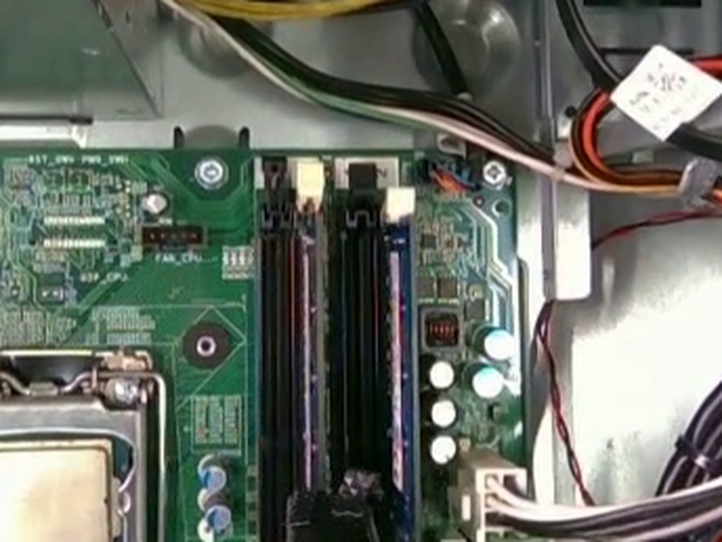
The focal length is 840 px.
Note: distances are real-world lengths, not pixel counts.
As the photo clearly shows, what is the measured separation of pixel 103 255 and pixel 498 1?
4.99 inches

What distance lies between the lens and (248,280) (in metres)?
0.210

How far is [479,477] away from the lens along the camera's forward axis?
7.72 inches

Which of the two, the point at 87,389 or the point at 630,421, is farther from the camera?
the point at 630,421

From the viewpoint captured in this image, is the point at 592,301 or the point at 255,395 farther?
the point at 592,301

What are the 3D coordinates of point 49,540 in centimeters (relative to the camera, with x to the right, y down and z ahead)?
(-7.4, 6.4, 19.7)

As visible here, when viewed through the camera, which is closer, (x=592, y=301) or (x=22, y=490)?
(x=22, y=490)

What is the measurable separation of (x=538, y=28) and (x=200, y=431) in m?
0.140

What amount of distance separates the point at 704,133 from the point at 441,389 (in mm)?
85

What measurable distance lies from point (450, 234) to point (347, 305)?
0.034 m

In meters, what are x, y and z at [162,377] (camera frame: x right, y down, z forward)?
(-0.049, 0.026, 0.204)

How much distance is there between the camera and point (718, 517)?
6.75 inches

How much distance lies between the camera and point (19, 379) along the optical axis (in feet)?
0.648

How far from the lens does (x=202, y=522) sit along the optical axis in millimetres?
208

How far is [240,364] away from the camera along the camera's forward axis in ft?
0.690

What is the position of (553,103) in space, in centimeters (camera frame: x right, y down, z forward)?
(5.1, -4.5, 22.7)

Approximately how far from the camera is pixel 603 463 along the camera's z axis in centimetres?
24.1

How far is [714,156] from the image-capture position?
160mm

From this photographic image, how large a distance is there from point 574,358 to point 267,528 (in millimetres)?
96

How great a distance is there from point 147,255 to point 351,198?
5.3 cm

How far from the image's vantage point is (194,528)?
0.208 m
